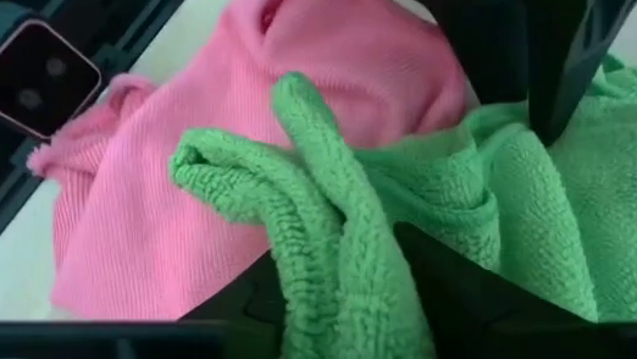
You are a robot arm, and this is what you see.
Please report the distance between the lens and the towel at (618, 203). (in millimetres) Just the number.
115
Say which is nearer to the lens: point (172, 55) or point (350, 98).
point (350, 98)
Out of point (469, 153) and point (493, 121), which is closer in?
point (469, 153)
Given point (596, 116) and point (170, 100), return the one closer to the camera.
point (596, 116)
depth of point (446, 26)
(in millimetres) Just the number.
137
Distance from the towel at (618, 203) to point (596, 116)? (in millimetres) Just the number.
34
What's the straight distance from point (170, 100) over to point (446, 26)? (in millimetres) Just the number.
114
